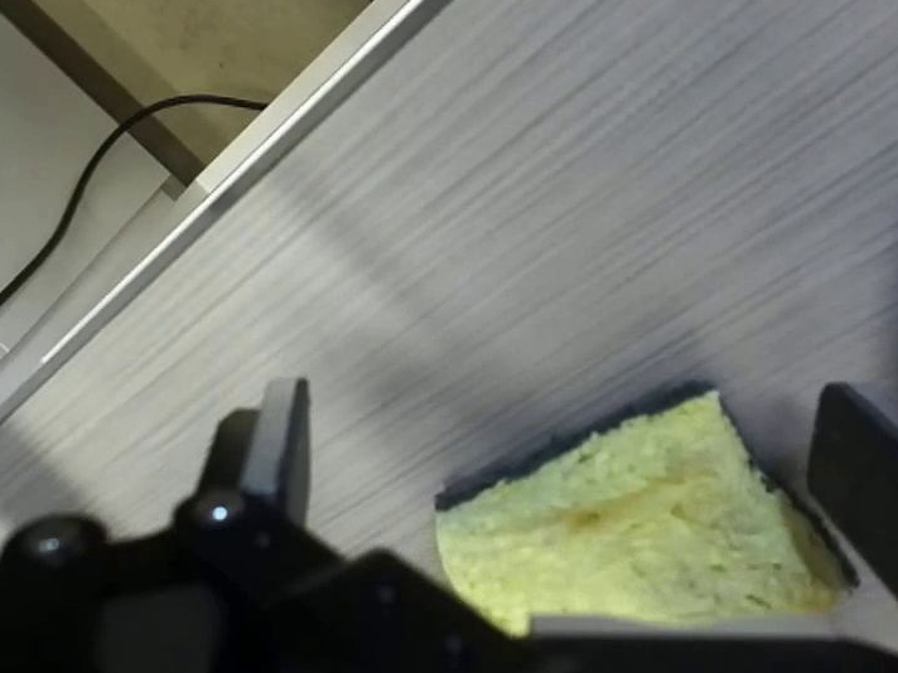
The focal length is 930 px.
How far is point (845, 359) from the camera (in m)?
0.165
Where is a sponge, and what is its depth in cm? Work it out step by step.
Location: (647, 523)
Endpoints: (435, 536), (790, 499)
Span in the image = sqrt((790 - 435)^2 + (536 - 499)^2) = 357 px
Actual span: about 6.7 cm
Distance = focal length * actual span / span in the image = 930 * 6.7 / 357 = 17.5 cm
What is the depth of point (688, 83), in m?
0.144
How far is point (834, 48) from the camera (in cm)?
13.7
